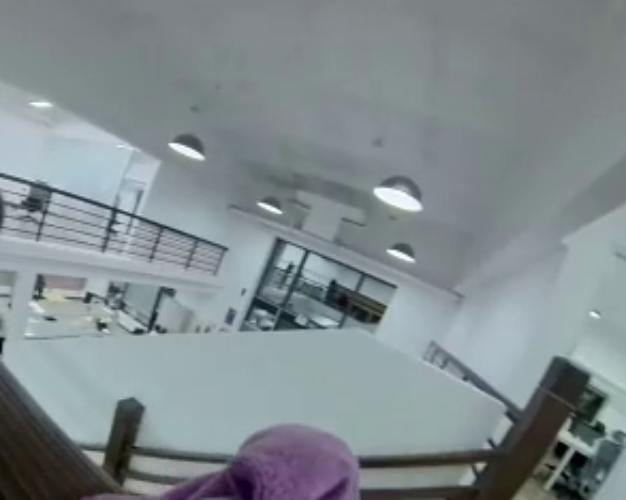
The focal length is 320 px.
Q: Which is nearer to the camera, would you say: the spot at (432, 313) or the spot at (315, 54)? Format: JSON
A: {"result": "spot at (315, 54)"}
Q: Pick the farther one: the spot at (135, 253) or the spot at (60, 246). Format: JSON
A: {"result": "spot at (135, 253)"}
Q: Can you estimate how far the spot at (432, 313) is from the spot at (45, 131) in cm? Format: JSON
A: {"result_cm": 1021}
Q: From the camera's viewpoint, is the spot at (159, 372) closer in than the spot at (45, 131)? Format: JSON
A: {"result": true}
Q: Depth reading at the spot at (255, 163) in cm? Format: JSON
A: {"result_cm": 775}
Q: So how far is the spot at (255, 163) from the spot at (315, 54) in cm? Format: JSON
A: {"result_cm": 428}
